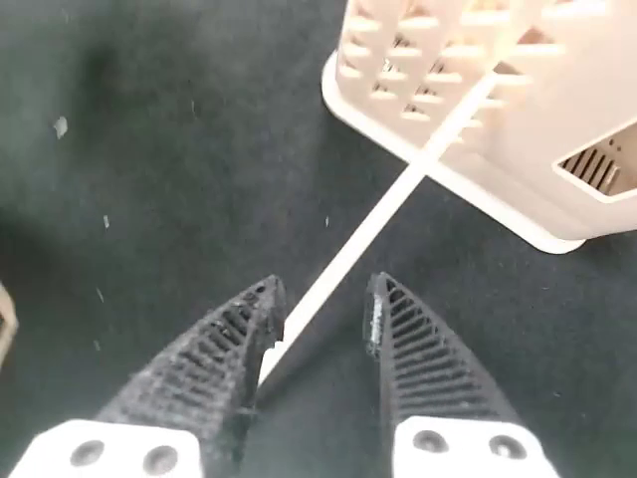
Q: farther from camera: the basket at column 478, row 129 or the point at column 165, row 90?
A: The point at column 165, row 90.
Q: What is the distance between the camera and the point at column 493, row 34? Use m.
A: 0.121 m.
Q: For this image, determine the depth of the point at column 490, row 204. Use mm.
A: 196 mm.
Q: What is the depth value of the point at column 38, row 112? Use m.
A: 0.190 m.
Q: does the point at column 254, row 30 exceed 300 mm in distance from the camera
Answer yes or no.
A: No.
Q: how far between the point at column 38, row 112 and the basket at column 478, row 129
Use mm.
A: 176 mm.
